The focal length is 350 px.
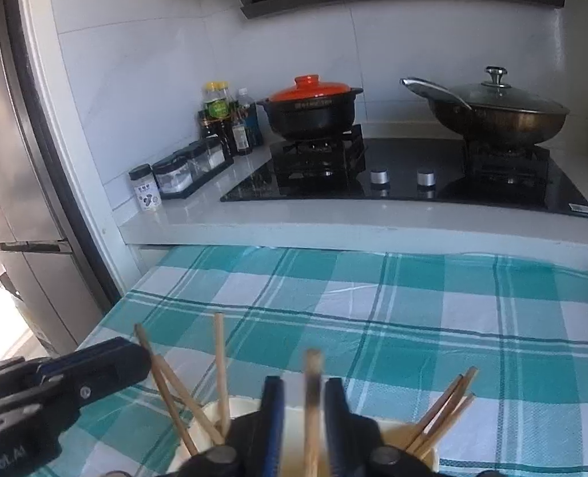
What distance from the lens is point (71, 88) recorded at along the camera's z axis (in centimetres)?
61.1

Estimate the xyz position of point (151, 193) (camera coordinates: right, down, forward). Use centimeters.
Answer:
(-33.3, -11.3, 78.0)

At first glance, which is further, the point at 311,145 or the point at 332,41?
the point at 332,41

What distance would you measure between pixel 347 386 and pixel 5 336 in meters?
2.580

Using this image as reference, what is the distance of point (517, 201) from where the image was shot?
53.4cm

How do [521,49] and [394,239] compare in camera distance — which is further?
[521,49]

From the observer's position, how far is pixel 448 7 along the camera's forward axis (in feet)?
2.465

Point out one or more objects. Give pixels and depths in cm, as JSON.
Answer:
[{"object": "cream square utensil holder", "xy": [413, 441], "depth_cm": 16.9}]

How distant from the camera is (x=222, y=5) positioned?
0.965m

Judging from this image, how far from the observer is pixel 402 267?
51.5 centimetres

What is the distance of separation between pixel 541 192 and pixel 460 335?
382mm

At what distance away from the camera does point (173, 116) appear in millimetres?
935

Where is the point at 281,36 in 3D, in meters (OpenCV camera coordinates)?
(-0.041, -0.635, 0.969)

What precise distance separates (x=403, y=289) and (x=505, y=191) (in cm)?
30.8

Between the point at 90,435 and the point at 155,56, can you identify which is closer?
the point at 90,435

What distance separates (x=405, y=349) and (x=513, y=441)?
0.169 metres

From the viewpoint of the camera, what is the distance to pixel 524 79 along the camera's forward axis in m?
0.760

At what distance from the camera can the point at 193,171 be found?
876 millimetres
